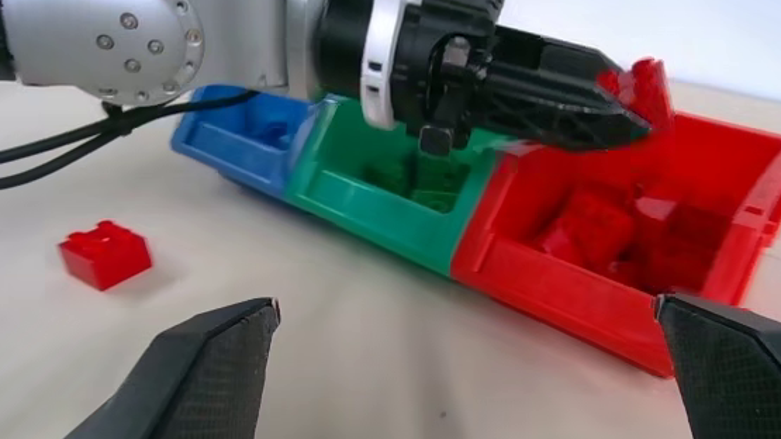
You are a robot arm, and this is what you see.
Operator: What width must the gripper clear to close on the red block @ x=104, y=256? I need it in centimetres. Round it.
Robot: roughly 4 centimetres
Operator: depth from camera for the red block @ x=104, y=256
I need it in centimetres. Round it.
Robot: roughly 28 centimetres
